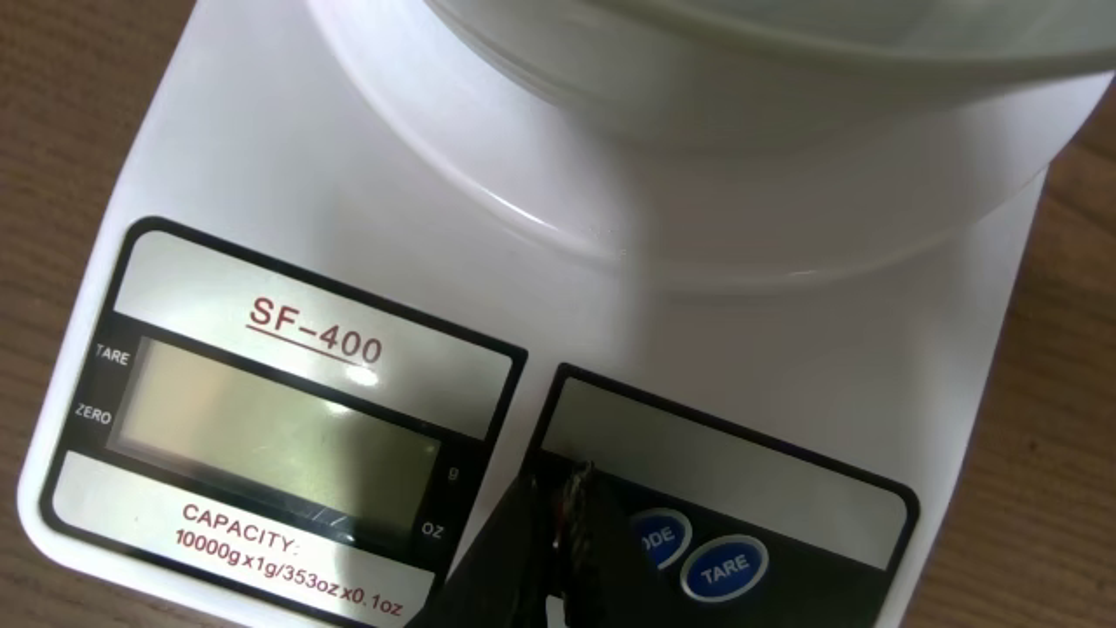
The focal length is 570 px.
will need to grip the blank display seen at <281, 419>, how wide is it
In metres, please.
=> Probably around 0.017 m.
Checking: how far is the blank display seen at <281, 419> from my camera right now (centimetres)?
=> Approximately 9.4 cm.
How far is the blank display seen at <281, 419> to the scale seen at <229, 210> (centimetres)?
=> Roughly 3.6 cm in a straight line.
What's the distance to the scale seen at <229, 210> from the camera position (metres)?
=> Estimated at 0.092 m.
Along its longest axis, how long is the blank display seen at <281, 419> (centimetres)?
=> It's 5.2 cm long.
